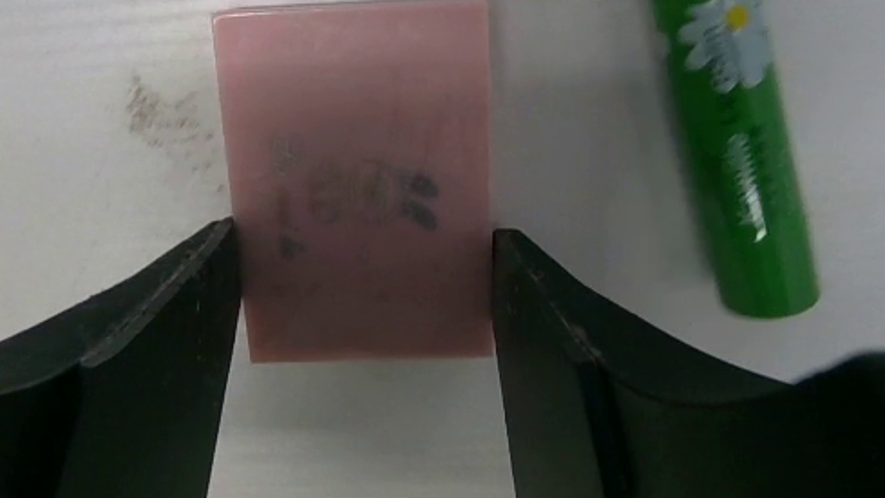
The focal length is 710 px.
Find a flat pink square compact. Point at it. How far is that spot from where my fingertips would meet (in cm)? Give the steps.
Where the fingertips would meet: pixel (368, 240), depth: about 14.9 cm
Flat pink square compact: pixel (362, 131), depth: about 13.4 cm
Ahead = object depth - fingertip depth = 13.4 - 14.9 = -1.5 cm
Right of the fingertips: about 0.0 cm
Down from the fingertips: about -2.2 cm
Distance = sqrt(ahead^2 + right^2 + down^2) = sqrt((-1.5)^2 + 0.0^2 + (-2.2)^2) = 2.7 cm
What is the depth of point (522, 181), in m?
0.14
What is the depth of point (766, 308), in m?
0.13
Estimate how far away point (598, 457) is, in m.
0.07
